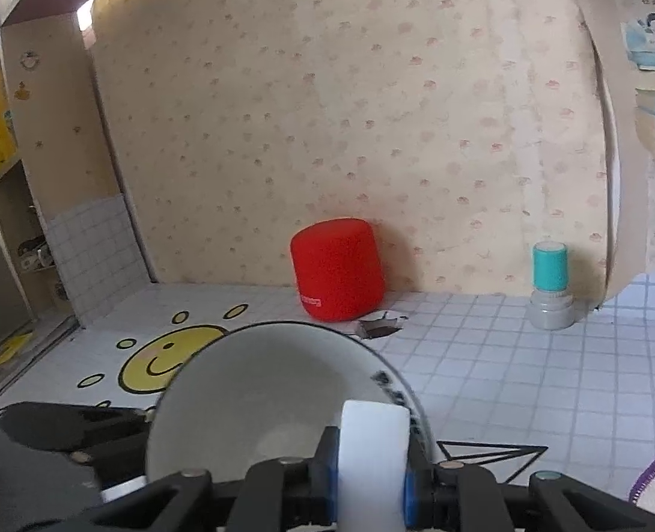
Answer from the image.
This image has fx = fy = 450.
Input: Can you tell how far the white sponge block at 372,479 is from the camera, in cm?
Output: 9.6
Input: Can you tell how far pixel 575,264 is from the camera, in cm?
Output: 32.9
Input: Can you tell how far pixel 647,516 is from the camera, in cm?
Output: 5.4
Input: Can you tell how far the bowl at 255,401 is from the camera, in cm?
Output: 18.9
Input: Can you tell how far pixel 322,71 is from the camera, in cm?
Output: 38.2
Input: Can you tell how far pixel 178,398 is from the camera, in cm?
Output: 17.3
